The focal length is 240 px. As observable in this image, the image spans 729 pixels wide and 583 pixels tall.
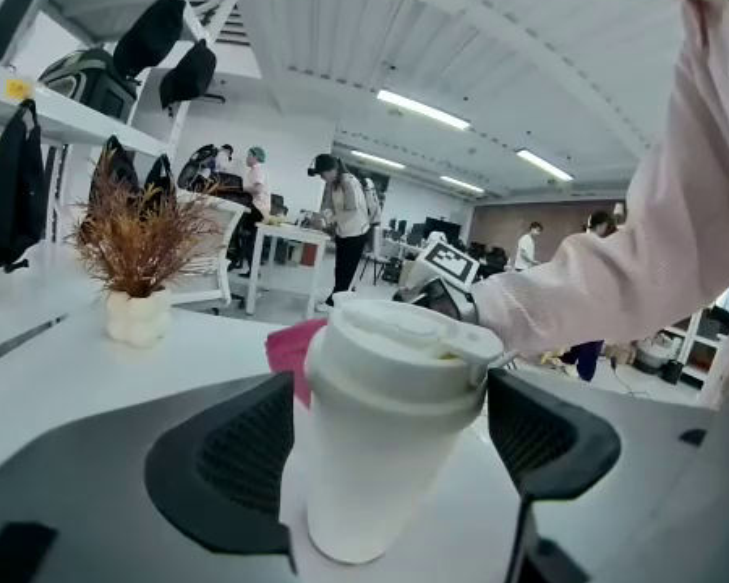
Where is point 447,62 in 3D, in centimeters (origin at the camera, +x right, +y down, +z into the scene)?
(84.4, -242.6, 182.5)

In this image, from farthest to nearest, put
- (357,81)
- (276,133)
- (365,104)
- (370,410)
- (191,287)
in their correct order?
(276,133) → (365,104) → (357,81) → (191,287) → (370,410)

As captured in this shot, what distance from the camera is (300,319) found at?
2257 mm

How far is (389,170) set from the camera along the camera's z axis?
16.498ft

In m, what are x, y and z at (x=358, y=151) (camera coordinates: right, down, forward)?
(-0.170, -2.982, 4.701)

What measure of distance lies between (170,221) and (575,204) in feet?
19.179

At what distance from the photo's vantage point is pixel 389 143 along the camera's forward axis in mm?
4624

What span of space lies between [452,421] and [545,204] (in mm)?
5936

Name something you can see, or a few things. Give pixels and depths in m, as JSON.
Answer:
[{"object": "white lidded drink container", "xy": [387, 428], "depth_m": 0.074}]

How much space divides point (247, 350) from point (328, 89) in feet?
13.018

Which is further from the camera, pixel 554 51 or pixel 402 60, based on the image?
pixel 402 60

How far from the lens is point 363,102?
10.227ft

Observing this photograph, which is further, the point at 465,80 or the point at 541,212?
the point at 541,212

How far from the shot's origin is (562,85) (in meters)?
1.304

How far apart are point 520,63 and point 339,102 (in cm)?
278.7

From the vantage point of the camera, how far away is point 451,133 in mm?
3446

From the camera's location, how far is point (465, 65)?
178.4 centimetres

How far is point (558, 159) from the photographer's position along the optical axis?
306.6cm
